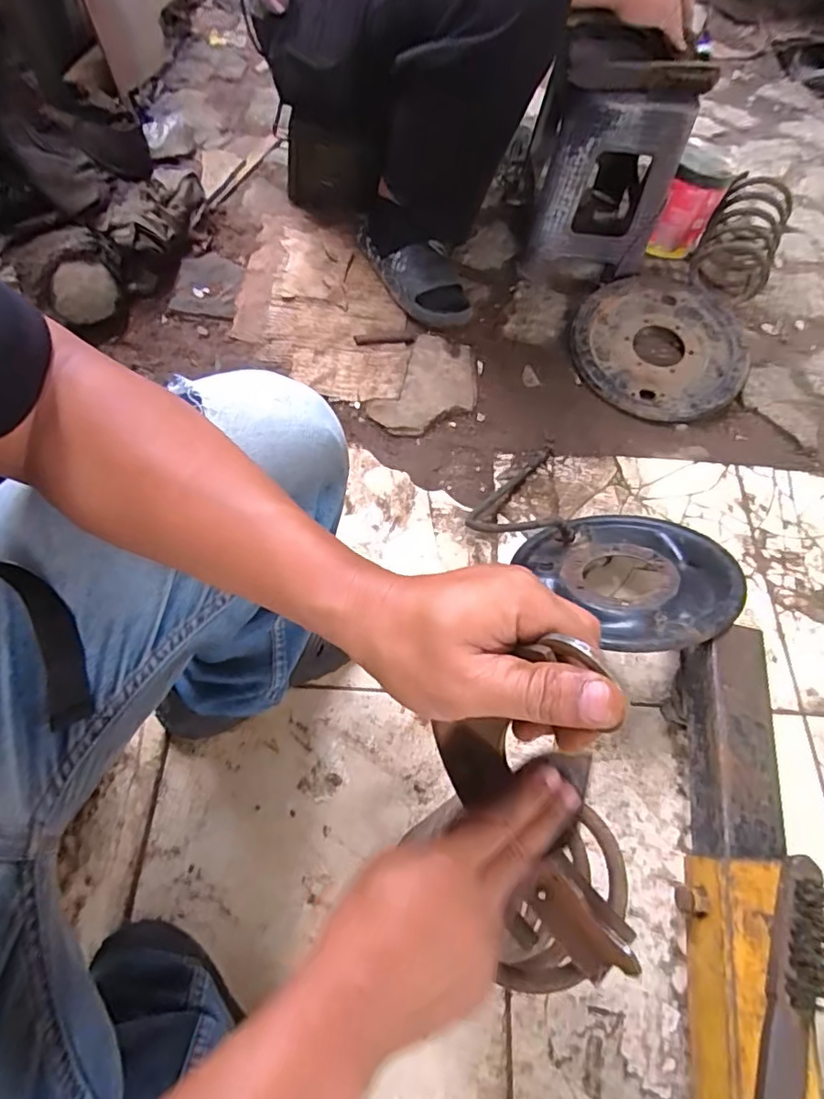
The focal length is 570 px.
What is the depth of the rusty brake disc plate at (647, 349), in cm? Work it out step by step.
Endpoints: (568, 348), (748, 348)
True size ≈ 32.0 cm
Size in pixels = 748 - 568 = 180 px
Distance from the camera = focal length × true size / size in pixels = 570 × 32.0 / 180 = 101.3 cm
